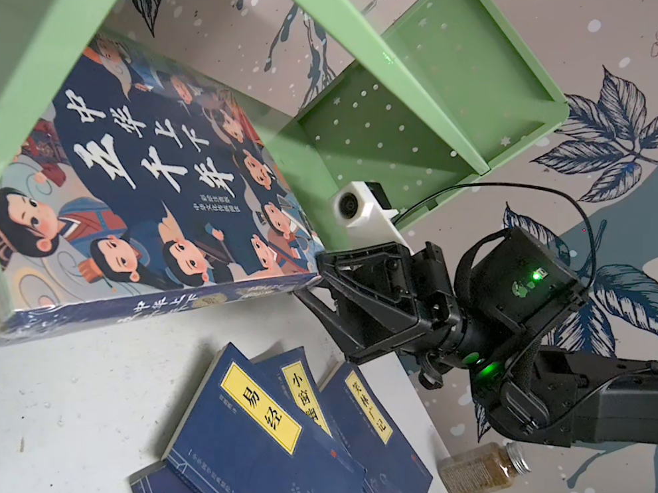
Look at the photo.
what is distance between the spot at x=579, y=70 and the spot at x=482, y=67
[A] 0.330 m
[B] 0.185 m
[A] 0.330 m
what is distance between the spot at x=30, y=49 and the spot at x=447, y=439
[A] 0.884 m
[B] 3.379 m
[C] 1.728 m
[A] 0.884 m
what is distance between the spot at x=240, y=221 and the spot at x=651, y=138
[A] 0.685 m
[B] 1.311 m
[A] 0.685 m
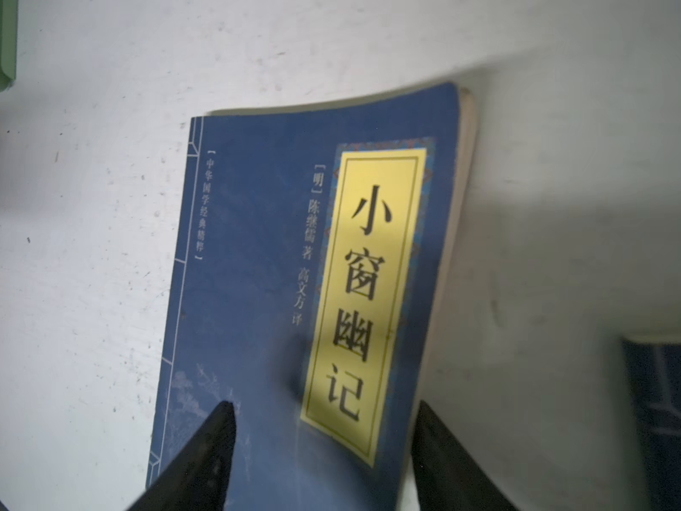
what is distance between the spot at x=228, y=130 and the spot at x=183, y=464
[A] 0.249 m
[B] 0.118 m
[B] 0.118 m
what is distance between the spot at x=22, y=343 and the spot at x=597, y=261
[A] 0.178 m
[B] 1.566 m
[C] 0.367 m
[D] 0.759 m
[C] 0.367 m
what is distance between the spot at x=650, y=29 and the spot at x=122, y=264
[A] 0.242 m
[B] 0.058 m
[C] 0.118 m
[A] 0.242 m
